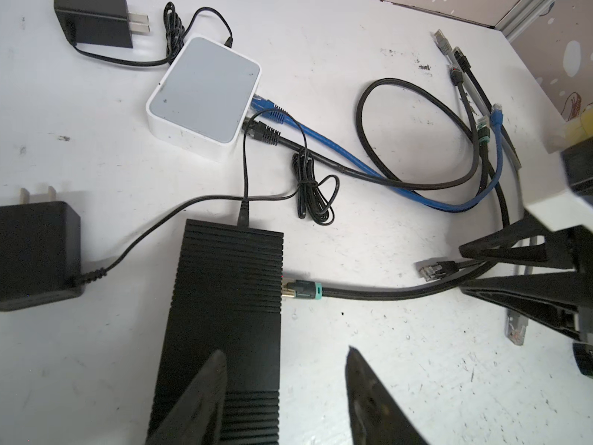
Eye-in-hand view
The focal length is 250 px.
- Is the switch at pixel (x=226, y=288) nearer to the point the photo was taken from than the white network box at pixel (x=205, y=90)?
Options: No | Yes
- Yes
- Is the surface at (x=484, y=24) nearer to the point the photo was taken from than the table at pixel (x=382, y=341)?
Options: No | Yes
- No
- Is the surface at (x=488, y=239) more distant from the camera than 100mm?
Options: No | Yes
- Yes
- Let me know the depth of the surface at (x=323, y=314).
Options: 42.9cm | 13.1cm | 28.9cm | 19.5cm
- 19.5cm
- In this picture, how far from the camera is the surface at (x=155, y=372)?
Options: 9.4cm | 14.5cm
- 14.5cm
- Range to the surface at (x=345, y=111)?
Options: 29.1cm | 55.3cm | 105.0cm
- 29.1cm
